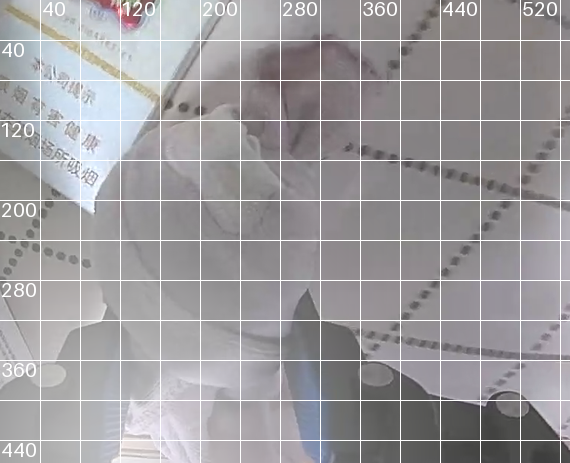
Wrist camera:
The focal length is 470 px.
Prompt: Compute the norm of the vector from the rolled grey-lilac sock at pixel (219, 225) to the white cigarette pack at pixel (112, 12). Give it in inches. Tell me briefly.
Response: 2.6 in or so.

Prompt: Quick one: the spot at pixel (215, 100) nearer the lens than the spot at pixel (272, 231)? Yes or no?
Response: No.

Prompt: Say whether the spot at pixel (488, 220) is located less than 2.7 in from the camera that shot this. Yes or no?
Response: No.

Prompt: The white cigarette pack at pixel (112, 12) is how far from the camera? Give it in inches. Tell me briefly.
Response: I'd estimate 4.2 in.

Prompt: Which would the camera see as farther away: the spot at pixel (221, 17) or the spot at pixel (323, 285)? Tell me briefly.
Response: the spot at pixel (323, 285)

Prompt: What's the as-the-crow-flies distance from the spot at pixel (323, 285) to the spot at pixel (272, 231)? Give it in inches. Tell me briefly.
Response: Straight line: 2.0 in.

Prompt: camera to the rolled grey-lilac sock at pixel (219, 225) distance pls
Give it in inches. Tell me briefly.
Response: Roughly 3.5 in from the viewpoint.

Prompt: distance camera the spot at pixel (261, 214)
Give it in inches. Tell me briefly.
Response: Estimated at 3.5 in.

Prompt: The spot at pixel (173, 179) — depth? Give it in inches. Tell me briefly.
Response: I'd estimate 3.5 in.

